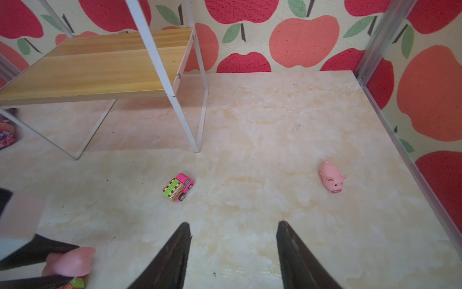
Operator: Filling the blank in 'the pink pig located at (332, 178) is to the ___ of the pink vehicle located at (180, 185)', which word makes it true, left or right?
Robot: right
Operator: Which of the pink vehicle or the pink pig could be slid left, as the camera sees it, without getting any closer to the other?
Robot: the pink vehicle
